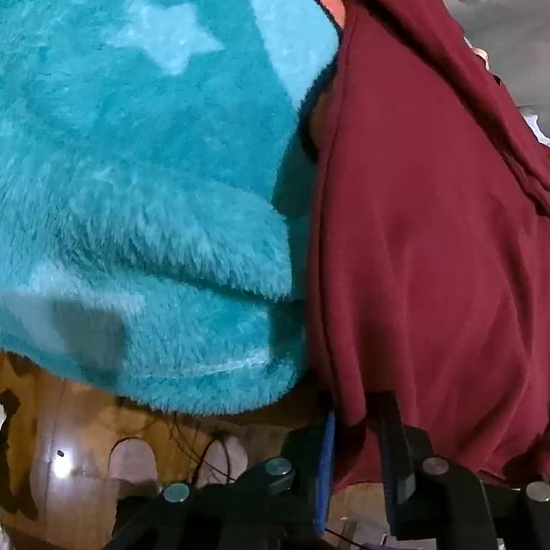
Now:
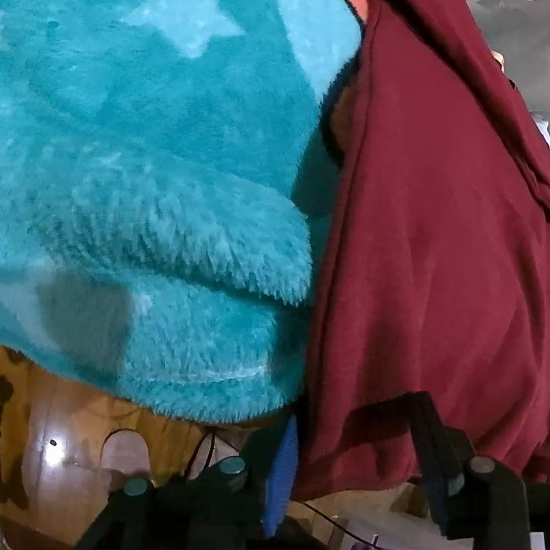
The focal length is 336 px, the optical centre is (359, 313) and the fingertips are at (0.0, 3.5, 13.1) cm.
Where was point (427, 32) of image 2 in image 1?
[406, 33]
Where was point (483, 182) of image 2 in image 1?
[467, 178]
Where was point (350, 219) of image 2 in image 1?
[327, 218]
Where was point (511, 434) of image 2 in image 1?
[501, 426]
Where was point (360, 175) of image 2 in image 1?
[333, 175]
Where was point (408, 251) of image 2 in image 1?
[385, 246]
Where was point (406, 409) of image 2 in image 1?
[375, 407]
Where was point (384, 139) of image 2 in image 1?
[360, 140]
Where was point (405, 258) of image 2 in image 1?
[384, 254]
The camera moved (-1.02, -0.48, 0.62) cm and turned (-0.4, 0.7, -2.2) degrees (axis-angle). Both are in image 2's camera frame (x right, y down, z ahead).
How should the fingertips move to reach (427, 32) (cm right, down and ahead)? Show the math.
Match in image 1: (406, 33)
Lens distortion: too large to triangulate
Depth by eye ≈ 19.1 cm
Right of the camera ≈ 5.3 cm
Down from the camera ≈ -22.1 cm
From the fingertips = (right, down, depth) - fingertips = (5.3, -22.1, 19.1) - (0.0, 3.5, 13.1) = (5.3, -25.6, 6.0) cm
Between the fingers? no
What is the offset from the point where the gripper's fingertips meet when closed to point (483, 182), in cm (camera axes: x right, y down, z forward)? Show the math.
Match in image 1: (467, 178)
Lens distortion: too large to triangulate
Depth by eye ≈ 22.1 cm
Right of the camera ≈ 9.0 cm
Down from the camera ≈ -9.6 cm
From the fingertips = (right, down, depth) - fingertips = (9.0, -9.6, 22.1) - (0.0, 3.5, 13.1) = (9.0, -13.1, 9.0) cm
Between the fingers? no
